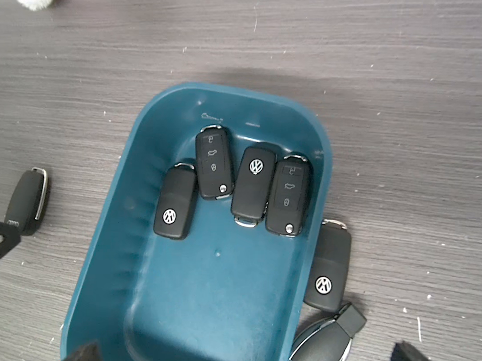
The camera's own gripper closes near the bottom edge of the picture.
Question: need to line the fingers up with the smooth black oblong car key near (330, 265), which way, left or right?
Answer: right

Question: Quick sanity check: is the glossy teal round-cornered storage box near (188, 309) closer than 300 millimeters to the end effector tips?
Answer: yes

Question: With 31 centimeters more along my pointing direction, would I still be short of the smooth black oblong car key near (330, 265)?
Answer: no

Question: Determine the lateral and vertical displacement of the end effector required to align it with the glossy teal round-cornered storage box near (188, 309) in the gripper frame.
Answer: left: 63 millimeters, down: 130 millimeters

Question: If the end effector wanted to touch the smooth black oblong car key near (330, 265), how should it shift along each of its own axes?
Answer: right: 60 millimeters, down: 75 millimeters, forward: 130 millimeters

